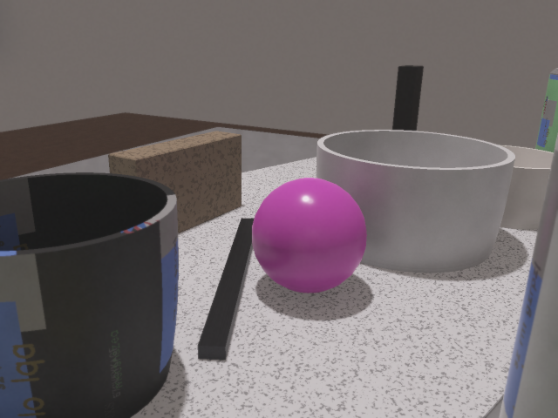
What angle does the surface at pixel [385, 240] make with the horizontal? Around 84°.
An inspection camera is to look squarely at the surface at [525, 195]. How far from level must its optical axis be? Around 6°.
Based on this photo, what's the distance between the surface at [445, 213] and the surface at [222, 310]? Around 0.148 m.
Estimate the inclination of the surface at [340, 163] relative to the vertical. Around 0°.
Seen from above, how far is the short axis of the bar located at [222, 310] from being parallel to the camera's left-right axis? Around 2°.
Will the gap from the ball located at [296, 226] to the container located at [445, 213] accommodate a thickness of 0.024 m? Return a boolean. False
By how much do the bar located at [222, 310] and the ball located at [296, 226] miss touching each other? Around 0.013 m.
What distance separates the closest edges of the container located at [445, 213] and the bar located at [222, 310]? Around 0.047 m.
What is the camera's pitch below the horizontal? Around 19°.
